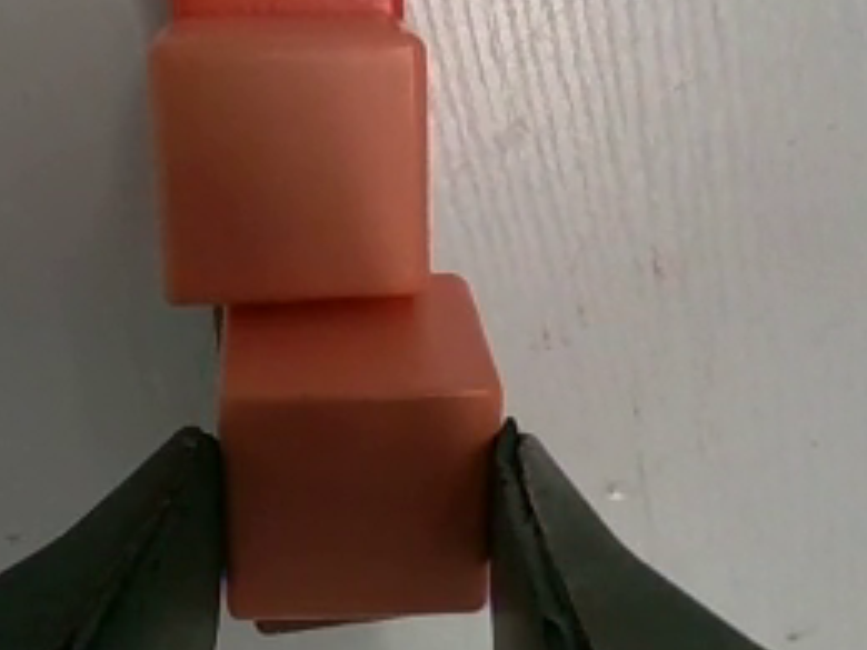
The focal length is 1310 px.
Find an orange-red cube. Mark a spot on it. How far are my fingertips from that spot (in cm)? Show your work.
Where the fingertips would meet: at (359, 462), depth ≈ 14.9 cm
Orange-red cube: at (358, 405), depth ≈ 13.8 cm
Forward = object depth - fingertip depth = 13.8 - 14.9 = -1.1 cm
Right of the fingertips ≈ 0.0 cm
Down from the fingertips ≈ -0.7 cm
Distance = √(forward² + right² + down²) = √((-1.1)² + 0.0² + (-0.7)²) = 1.3 cm
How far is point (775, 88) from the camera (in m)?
0.21
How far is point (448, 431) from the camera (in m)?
0.14
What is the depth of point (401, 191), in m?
0.14
